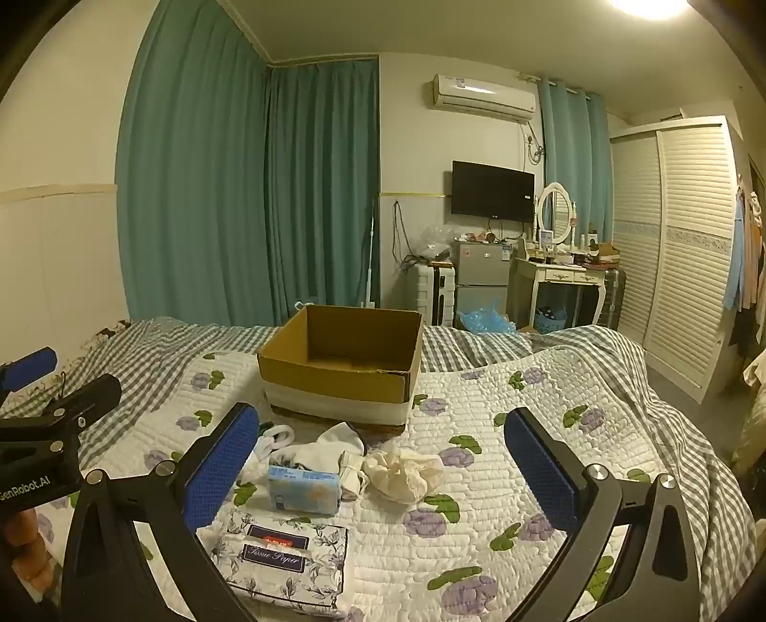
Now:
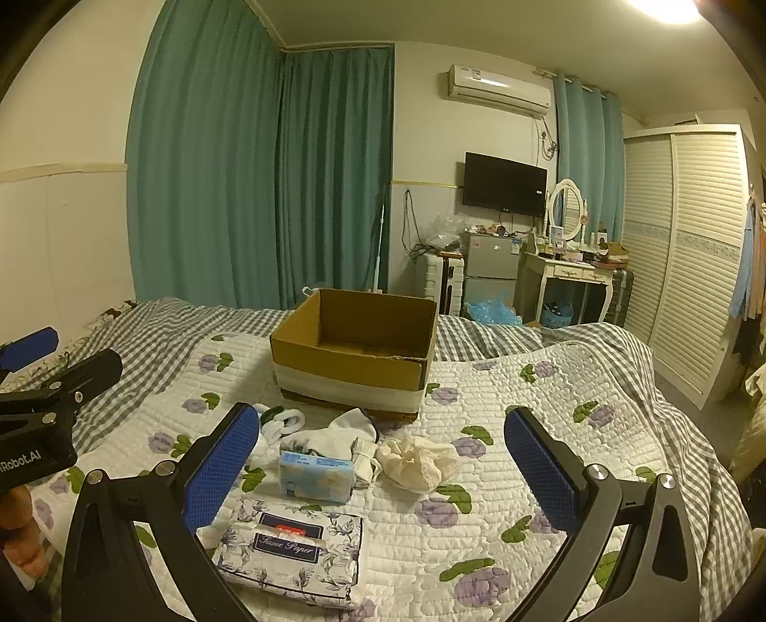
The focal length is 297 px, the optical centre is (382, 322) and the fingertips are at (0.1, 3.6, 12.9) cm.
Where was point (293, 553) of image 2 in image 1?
[281, 563]
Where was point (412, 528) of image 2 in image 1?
[401, 538]
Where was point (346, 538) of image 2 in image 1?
[332, 549]
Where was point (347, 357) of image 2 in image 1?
[332, 373]
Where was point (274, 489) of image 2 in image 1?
[264, 502]
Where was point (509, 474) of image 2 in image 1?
[498, 483]
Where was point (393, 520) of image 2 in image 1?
[381, 531]
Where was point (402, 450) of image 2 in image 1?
[388, 462]
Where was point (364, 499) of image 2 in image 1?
[352, 510]
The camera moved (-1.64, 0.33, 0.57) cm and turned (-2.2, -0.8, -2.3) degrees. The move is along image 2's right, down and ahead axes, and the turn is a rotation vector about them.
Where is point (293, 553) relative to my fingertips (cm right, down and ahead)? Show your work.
Same point in image 1: (281, 563)
Lens distortion: too large to triangulate
Depth by eye ≈ 16.1 cm
Right of the camera ≈ -6.5 cm
Down from the camera ≈ 17.1 cm
Offset = (right, down, depth) - fingertips = (-6.5, 17.1, 16.1) - (0.1, 3.6, 12.9) = (-6.6, 13.5, 3.2) cm
Between the fingers? no
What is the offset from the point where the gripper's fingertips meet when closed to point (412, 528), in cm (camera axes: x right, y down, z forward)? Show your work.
Same point in image 1: (401, 538)
Lens distortion: too large to triangulate
Depth by eye ≈ 23.7 cm
Right of the camera ≈ 2.9 cm
Down from the camera ≈ 20.2 cm
Offset = (right, down, depth) - fingertips = (2.9, 20.2, 23.7) - (0.1, 3.6, 12.9) = (2.8, 16.6, 10.8) cm
Between the fingers? no
